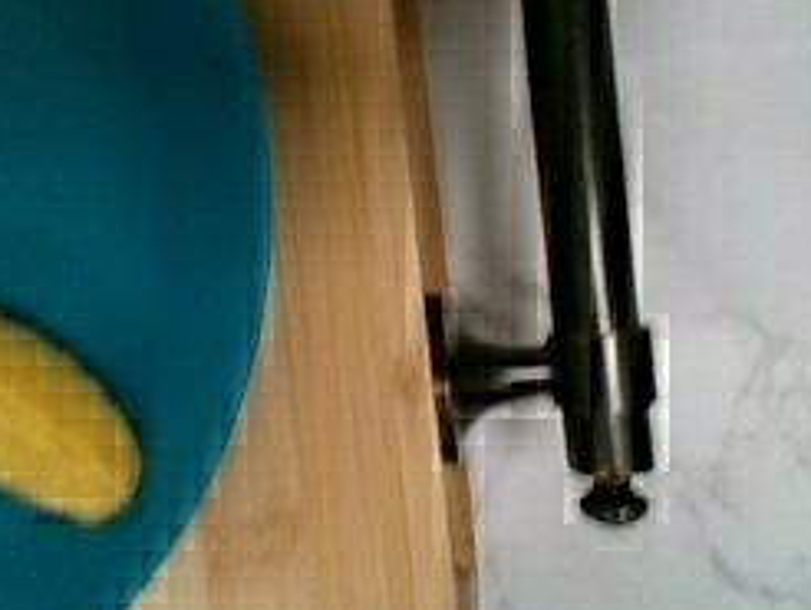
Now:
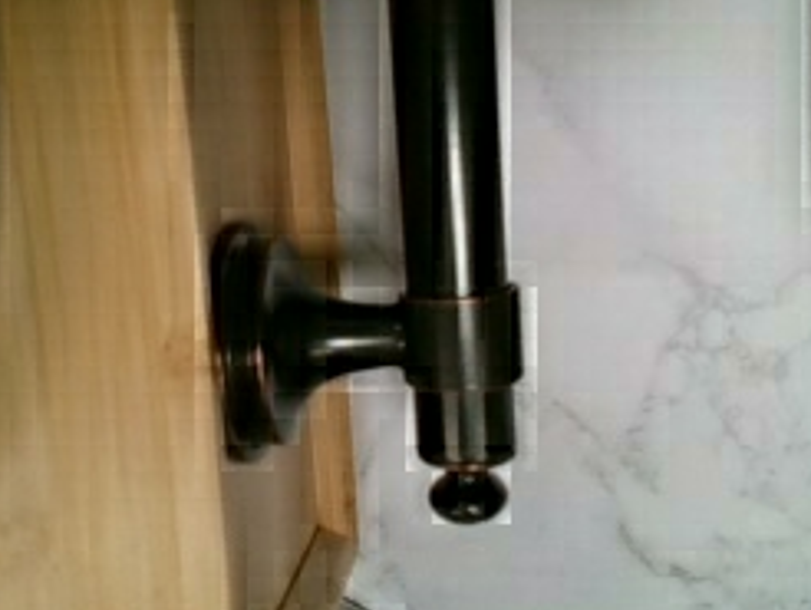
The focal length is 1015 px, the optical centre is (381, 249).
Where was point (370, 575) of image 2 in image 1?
[490, 603]
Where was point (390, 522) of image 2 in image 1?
[499, 562]
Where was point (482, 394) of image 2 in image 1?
[625, 415]
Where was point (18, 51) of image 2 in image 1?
[279, 142]
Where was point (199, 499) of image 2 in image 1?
[423, 495]
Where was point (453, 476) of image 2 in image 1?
[600, 488]
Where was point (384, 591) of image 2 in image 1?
out of view
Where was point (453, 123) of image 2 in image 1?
[591, 193]
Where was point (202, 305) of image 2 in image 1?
[424, 335]
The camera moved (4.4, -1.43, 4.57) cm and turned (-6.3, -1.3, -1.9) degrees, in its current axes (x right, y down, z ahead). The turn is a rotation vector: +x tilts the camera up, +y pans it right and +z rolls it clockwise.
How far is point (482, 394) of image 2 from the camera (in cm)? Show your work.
In image 1: (625, 415)
Lens distortion: small
Corrected for the turn = (625, 415) rotated by (6.3, 1.3, 1.9) degrees = (643, 311)
Shift in x = 643 - 482 = 161 px
Pixels from centre = 643 - 381 = 262 px
Depth = (focal length · move right - pixels from centre · move ahead) / shift = (1015 · 4.4 - 262 · 4.57) / 161 = (4466 - 1197.34) / 161 = 3268.66 / 161 = 20.3 cm
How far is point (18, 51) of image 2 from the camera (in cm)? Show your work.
In image 1: (279, 142)
Lens distortion: small
Corrected for the turn = (279, 142) rotated by (6.3, 1.3, 1.9) degrees = (306, 25)
Shift in x = 306 - 18 = 288 px
Pixels from centre = 306 - 381 = -75 px
Depth = (focal length · move right - pixels from centre · move ahead) / shift = (1015 · 4.4 - (-75) · 4.57) / 288 = (4466 - (-342.75)) / 288 = 4808.75 / 288 = 16.7 cm
